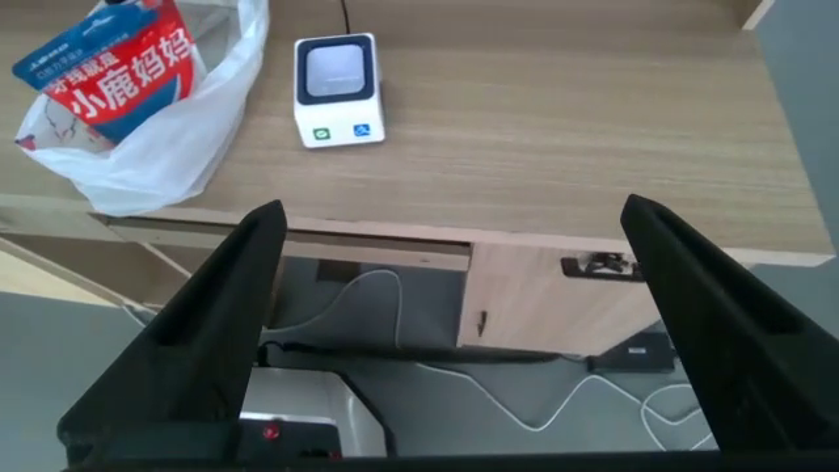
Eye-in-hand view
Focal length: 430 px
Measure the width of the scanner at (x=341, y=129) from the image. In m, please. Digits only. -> 0.090
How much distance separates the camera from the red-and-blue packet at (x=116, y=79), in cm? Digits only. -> 40.1
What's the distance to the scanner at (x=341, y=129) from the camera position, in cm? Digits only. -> 45.9
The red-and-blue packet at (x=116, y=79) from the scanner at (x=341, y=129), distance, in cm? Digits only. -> 21.6
